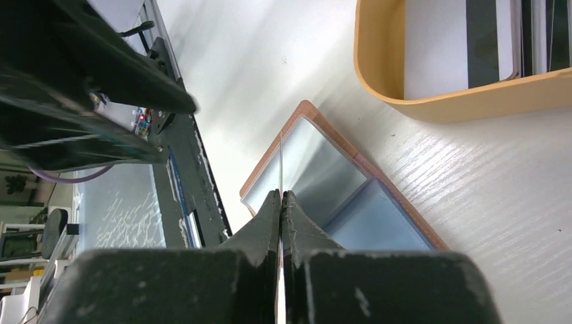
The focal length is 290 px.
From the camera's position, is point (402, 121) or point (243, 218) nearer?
point (402, 121)

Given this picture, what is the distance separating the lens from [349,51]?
0.221 metres

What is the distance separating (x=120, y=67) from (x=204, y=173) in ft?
0.563

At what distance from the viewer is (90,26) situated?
16.8 cm

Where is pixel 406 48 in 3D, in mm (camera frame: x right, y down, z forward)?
(71, -67, 168)

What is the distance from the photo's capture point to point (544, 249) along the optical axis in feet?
0.413

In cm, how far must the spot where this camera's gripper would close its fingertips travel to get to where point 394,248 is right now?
7.0

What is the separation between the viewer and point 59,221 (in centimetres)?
185.1

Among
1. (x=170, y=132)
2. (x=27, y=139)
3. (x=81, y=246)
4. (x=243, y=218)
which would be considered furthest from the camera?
(x=81, y=246)

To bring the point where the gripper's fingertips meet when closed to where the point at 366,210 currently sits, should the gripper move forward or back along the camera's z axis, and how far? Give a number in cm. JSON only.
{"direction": "forward", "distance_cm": 2.6}

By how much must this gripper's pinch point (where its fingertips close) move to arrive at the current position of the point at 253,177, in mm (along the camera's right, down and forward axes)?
(-27, -4, 118)

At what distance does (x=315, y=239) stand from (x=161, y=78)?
0.152 meters

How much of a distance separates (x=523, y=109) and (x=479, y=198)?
0.046 metres

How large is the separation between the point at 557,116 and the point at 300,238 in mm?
134

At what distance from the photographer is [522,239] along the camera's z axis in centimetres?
13.1

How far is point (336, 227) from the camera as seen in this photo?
188mm

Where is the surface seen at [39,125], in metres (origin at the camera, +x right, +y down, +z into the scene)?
(-0.136, -0.021, 0.160)

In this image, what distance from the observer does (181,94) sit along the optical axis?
0.189 metres

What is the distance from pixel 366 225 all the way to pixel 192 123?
0.918 feet

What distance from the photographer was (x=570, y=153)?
0.412 feet

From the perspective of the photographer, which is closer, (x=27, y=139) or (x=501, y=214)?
(x=501, y=214)

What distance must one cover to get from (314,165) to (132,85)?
0.430 ft

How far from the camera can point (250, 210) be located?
0.259m

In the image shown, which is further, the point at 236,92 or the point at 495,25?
the point at 236,92

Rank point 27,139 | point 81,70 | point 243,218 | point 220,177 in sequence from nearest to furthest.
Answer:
point 27,139 < point 81,70 < point 243,218 < point 220,177

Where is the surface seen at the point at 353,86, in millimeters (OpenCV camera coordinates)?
(50, -56, 213)

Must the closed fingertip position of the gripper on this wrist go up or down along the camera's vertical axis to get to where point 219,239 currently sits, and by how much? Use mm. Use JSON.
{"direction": "down", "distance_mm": 60}
